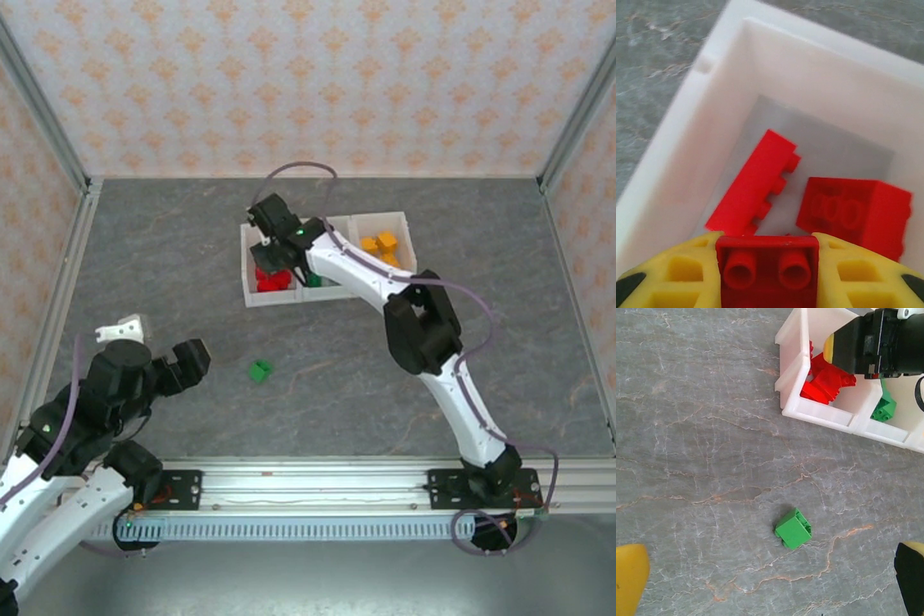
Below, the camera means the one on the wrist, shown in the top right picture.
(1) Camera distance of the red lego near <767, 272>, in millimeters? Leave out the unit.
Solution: 68
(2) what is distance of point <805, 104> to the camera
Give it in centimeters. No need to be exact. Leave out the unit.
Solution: 16
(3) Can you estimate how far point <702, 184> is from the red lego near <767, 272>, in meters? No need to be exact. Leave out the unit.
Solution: 0.09
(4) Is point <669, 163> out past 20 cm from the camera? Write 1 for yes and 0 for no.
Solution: 0
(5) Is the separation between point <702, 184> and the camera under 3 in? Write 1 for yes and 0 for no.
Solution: 0
